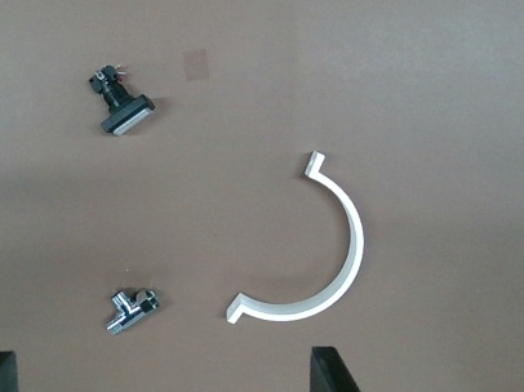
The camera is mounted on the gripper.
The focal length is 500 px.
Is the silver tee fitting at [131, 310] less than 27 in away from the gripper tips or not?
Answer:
Yep
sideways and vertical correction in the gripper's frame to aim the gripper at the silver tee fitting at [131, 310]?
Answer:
Left: 2.3 in, down: 4.4 in
